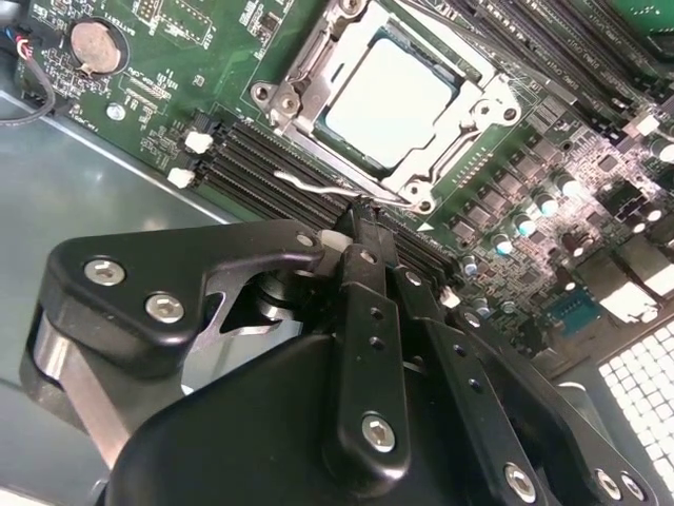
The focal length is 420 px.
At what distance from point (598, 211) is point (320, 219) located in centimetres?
13.9

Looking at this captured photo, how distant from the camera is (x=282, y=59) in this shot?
0.575 ft

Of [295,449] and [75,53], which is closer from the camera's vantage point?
[295,449]

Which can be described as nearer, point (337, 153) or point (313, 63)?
point (313, 63)

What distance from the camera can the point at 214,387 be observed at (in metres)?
0.067

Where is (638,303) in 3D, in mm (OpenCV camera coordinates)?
(146, 25, 198)

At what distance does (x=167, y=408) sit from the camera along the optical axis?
0.200 ft

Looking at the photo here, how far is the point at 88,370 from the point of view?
0.068 meters

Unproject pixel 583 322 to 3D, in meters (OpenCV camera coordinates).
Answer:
(0.138, 0.039, 0.229)

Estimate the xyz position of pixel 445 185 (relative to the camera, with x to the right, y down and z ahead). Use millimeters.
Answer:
(54, -32, 202)

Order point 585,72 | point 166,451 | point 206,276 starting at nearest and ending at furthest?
point 166,451 → point 206,276 → point 585,72

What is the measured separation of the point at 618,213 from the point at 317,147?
5.65 inches

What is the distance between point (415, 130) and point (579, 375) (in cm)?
15.5

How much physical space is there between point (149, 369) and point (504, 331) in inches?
8.97

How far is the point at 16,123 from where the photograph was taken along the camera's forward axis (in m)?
0.168

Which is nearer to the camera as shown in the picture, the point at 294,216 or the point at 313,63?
the point at 313,63

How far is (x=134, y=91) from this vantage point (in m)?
0.186

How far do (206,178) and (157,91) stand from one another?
4.4cm

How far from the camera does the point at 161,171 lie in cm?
20.7

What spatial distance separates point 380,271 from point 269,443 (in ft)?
0.216

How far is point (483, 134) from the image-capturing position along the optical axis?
0.188 m

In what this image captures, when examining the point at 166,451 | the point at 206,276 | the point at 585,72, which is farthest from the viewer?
the point at 585,72

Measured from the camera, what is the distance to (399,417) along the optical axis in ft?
0.221
